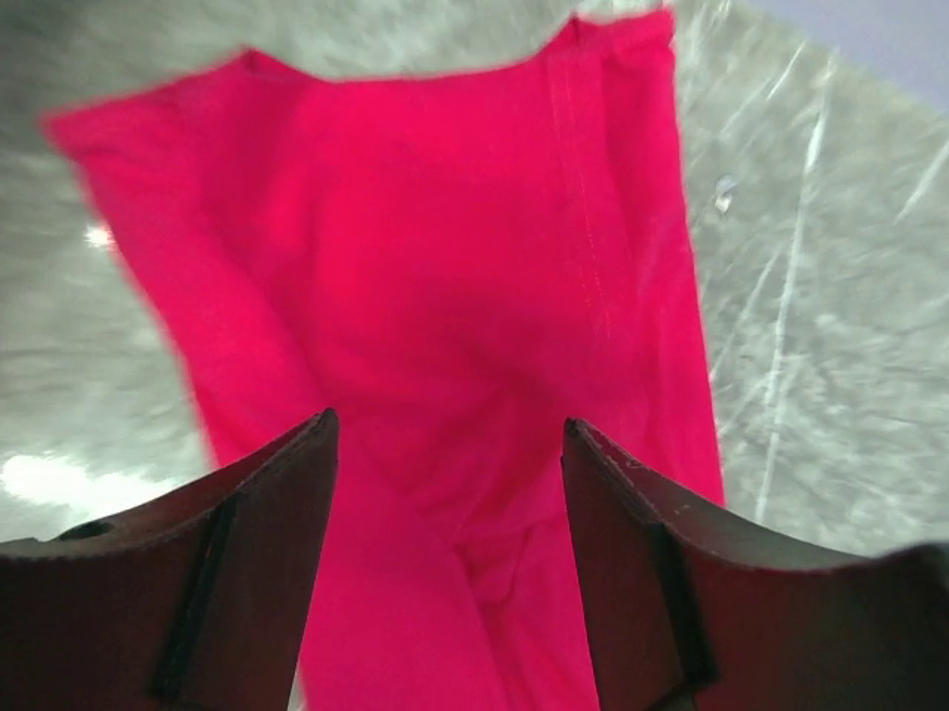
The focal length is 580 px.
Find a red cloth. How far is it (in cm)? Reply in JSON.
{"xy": [447, 259], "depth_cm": 24.6}
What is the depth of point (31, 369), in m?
0.217
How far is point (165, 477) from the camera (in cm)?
23.2
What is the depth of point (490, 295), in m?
0.249
